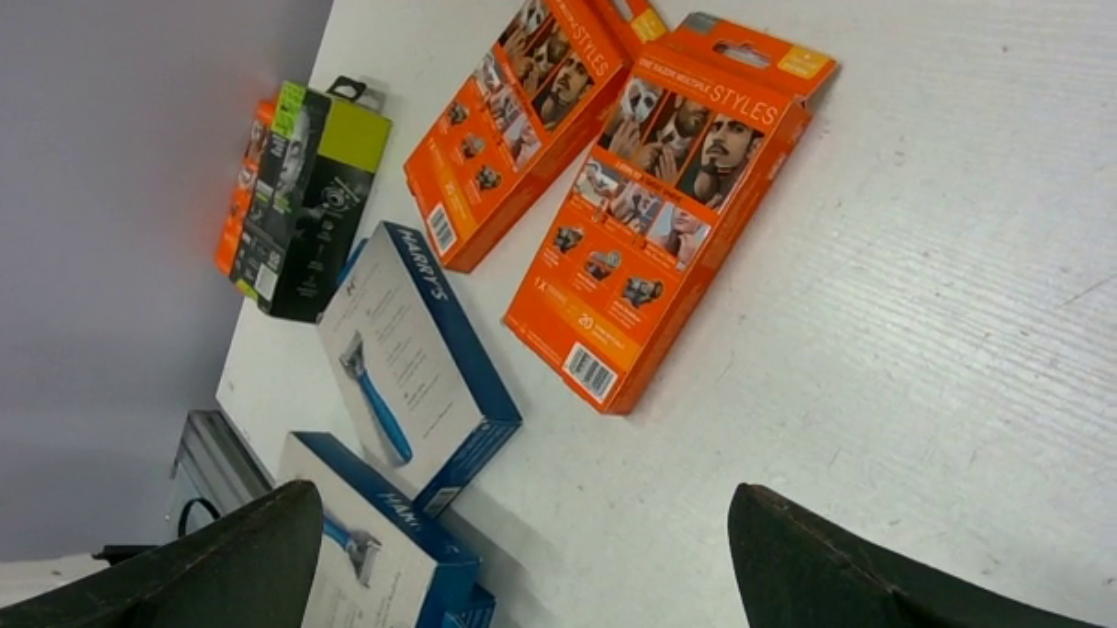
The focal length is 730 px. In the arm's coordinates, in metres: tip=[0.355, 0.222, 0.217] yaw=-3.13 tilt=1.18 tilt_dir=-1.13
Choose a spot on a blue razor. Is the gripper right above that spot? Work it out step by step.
Blue razor: at (351, 360)
Going straight down, the gripper lands at: (882, 491)
Offset right in the picture: about -0.352 m
Offset up in the picture: about 0.095 m
Picture right, in the arm's axes = (cos(yaw), sin(yaw)) = (cos(-3.13), sin(-3.13)) = (-1.000, -0.012)
Picture up, in the arm's axes = (-sin(yaw), cos(yaw)) = (0.012, -1.000)
Move = offset right * picture right + offset up * picture up = -0.352 * (-1.000, -0.012) + 0.095 * (0.012, -1.000) = (0.353, -0.091) m
New position = tip + move = (0.355, 0.222) + (0.353, -0.091) = (0.708, 0.131) m
Distance to move = sqrt(0.353^2 + (-0.091)^2) = 0.365 m
Lined up (within 0.02 m)? 0.365 >= 0.02, so no
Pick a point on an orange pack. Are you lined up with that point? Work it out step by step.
Orange pack: at (710, 114)
Going straight down, the gripper lands at: (882, 491)
Offset right in the picture: about -0.058 m
Offset up in the picture: about 0.179 m
Picture right, in the arm's axes = (cos(yaw), sin(yaw)) = (cos(-3.13), sin(-3.13)) = (-1.000, -0.012)
Picture up, in the arm's axes = (-sin(yaw), cos(yaw)) = (0.012, -1.000)
Move = offset right * picture right + offset up * picture up = -0.058 * (-1.000, -0.012) + 0.179 * (0.012, -1.000) = (0.060, -0.178) m
New position = tip + move = (0.355, 0.222) + (0.060, -0.178) = (0.415, 0.044) m
Distance to move = sqrt(0.060^2 + (-0.178)^2) = 0.188 m
Lined up (within 0.02 m)? 0.188 >= 0.02, so no
